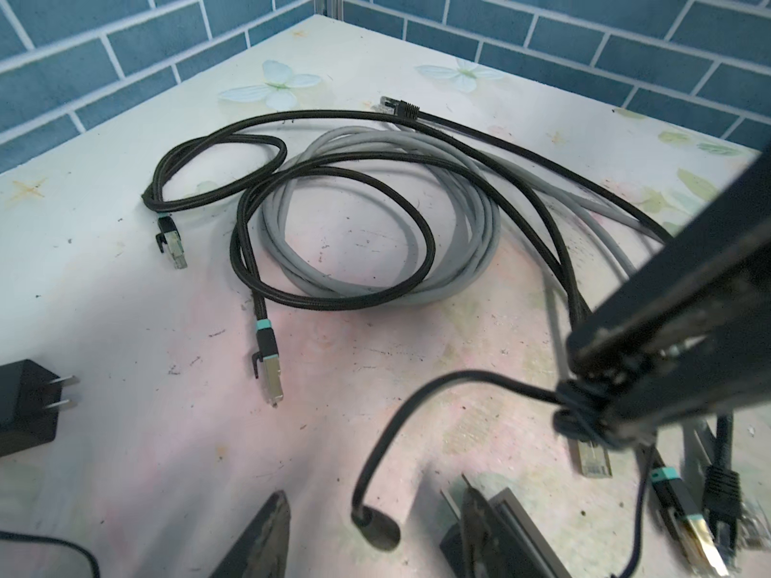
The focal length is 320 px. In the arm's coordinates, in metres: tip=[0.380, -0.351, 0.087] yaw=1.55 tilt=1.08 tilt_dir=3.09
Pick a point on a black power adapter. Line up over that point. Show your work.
Black power adapter: pixel (6, 422)
Where the gripper would land: (360, 527)
Error right in the image: about -0.162 m
Error up in the image: about 0.037 m
Image right, in the arm's axes = (cos(yaw), sin(yaw)) = (cos(1.55), sin(1.55)) = (0.021, 1.000)
Image up, in the arm's axes = (-sin(yaw), cos(yaw)) = (-1.000, 0.021)
Move = error right * image right + error up * image up = -0.162 * (0.021, 1.000) + 0.037 * (-1.000, 0.021) = (-0.040, -0.161) m
Target = tip + move = (0.380, -0.351) + (-0.040, -0.161) = (0.340, -0.512) m
Distance to move = sqrt((-0.040)^2 + (-0.161)^2) = 0.166 m
Lined up before moving (within 0.02 m)? 0.166 >= 0.02, so no
